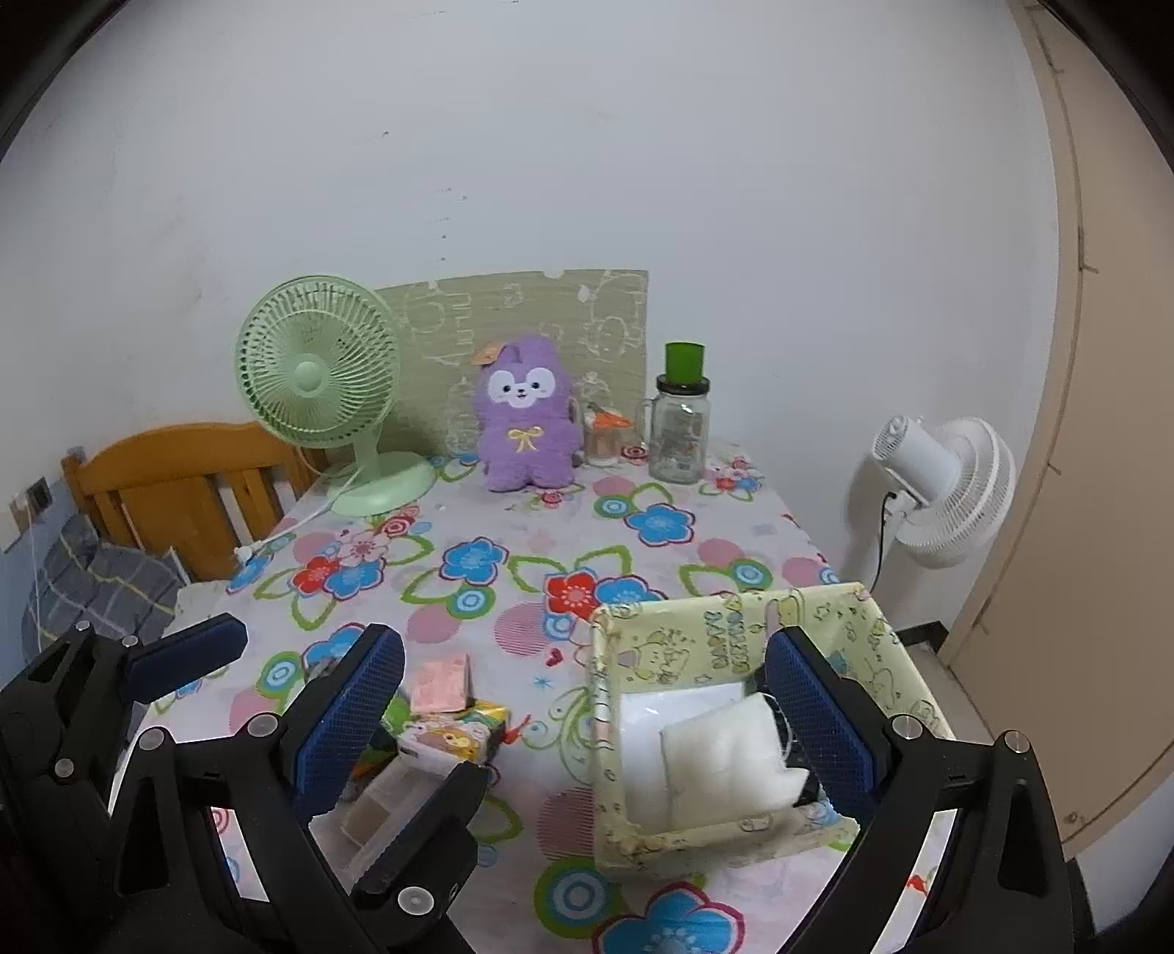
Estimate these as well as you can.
Measured against the green desk fan seen at column 315, row 346, the green lid falls to the right in the image.
In the photo, the green desk fan seen at column 315, row 346 appears, relative to the purple plush toy, more to the left.
Moving the white fan seen at column 952, row 472 over to the green desk fan seen at column 315, row 346 requires a horizontal shift in the frame to the left.
